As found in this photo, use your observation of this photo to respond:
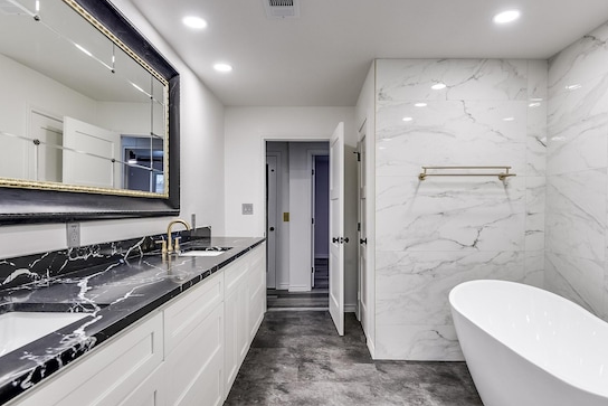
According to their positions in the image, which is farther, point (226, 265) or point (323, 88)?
point (323, 88)

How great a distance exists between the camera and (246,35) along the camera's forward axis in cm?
208

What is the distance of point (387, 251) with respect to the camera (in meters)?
2.42

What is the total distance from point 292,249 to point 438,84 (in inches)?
112

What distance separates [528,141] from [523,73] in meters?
0.56

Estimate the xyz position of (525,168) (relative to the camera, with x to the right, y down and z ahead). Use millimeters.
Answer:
(1812, -283, 2338)

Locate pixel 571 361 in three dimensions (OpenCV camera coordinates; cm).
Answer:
(159, 94, 169)

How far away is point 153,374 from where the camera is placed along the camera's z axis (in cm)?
107

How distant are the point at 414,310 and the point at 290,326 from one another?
131 centimetres

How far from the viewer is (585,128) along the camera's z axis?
1936 millimetres

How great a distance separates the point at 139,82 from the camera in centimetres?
193

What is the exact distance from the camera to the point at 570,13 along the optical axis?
1.74 metres

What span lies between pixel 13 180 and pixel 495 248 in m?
2.93

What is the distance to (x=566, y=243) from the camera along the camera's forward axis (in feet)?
6.95

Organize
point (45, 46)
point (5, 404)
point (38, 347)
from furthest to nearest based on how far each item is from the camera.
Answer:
point (45, 46)
point (38, 347)
point (5, 404)

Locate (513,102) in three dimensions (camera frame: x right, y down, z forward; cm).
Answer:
(171, -82, 233)

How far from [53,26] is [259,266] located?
2198 millimetres

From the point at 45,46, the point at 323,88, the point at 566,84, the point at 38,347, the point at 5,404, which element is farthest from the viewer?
the point at 323,88

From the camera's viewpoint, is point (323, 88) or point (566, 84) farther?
point (323, 88)

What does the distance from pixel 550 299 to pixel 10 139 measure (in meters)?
2.92

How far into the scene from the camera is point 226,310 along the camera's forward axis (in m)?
1.87

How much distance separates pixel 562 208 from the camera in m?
2.15

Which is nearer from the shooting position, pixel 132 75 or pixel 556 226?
pixel 132 75
